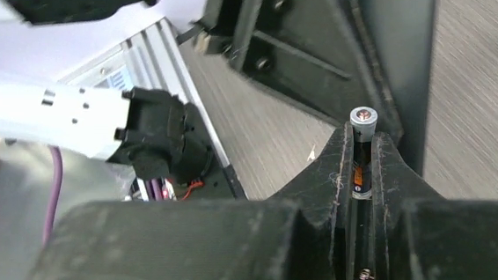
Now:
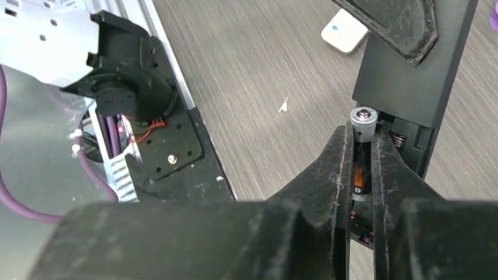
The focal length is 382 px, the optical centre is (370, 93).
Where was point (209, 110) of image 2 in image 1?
[243, 166]
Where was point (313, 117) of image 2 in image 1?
hidden
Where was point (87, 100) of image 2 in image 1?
[132, 169]
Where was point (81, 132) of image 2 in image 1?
[130, 198]
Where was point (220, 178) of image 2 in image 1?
hidden
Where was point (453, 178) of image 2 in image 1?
hidden
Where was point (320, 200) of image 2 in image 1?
on the gripper
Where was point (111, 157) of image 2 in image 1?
hidden
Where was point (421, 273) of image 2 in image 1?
on the gripper
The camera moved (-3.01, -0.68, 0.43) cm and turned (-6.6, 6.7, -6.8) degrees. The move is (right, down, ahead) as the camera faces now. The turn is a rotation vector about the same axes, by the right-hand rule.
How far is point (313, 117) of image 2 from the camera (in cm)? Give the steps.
Same point in image 1: hidden, so can't triangulate
Depth ≈ 48.4 cm
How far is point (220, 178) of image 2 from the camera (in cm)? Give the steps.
Same point in image 1: hidden, so can't triangulate
Depth ≈ 45.8 cm
